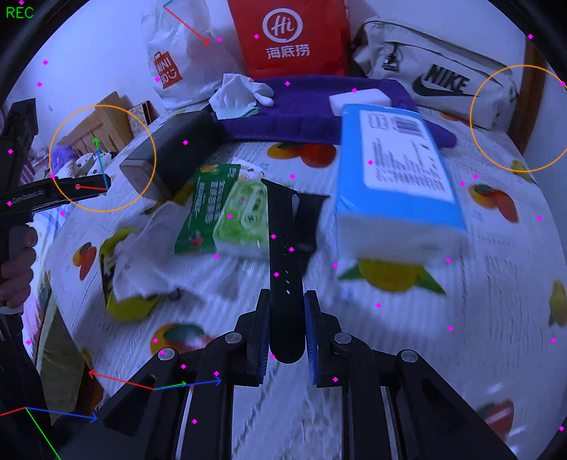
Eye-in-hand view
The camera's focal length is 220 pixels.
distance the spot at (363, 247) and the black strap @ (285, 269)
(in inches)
2.3 in
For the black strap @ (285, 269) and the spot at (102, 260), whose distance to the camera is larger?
the spot at (102, 260)
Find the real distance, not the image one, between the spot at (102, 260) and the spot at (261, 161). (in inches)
8.7 in
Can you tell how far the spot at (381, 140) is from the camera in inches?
5.8 in
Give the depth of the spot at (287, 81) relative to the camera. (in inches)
13.9 in
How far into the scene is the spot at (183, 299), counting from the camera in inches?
6.4 in
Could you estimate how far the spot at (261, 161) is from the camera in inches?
9.7 in
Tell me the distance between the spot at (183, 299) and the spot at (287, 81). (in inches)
16.7 in
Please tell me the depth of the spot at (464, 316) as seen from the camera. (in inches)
4.7 in
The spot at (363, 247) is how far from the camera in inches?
5.7 in
